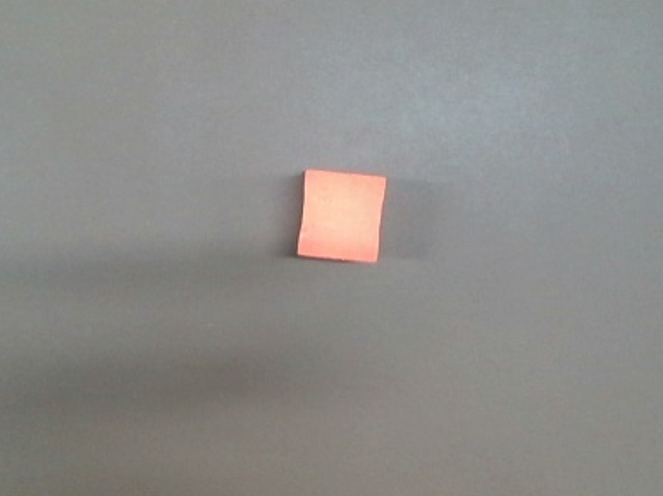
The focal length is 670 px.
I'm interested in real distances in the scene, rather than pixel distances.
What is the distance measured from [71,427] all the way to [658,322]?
1.661ft

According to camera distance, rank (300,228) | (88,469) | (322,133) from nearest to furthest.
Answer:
(300,228)
(322,133)
(88,469)

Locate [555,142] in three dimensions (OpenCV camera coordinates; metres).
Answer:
(0.177, -0.083, 0.534)

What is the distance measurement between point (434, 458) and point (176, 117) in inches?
14.04

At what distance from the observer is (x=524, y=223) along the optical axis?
1.777ft

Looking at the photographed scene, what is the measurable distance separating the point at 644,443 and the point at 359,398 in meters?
0.250

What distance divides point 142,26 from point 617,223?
408 mm

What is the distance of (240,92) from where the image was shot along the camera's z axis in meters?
0.531

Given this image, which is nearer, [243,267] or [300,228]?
[300,228]

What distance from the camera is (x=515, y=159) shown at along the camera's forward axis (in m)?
0.536

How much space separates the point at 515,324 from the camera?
552mm

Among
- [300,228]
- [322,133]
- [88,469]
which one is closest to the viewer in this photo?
[300,228]

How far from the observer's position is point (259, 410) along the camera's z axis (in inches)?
22.15

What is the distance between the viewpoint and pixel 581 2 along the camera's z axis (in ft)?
1.707

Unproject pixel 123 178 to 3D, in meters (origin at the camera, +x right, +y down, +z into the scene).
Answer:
(-0.168, -0.056, 0.539)

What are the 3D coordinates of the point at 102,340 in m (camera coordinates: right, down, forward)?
(-0.193, 0.078, 0.556)

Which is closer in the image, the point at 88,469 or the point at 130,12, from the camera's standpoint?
the point at 130,12

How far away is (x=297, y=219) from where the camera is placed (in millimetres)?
542

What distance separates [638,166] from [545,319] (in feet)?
0.467

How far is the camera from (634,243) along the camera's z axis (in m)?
0.543

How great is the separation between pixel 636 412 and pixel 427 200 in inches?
10.06

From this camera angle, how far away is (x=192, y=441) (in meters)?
0.566
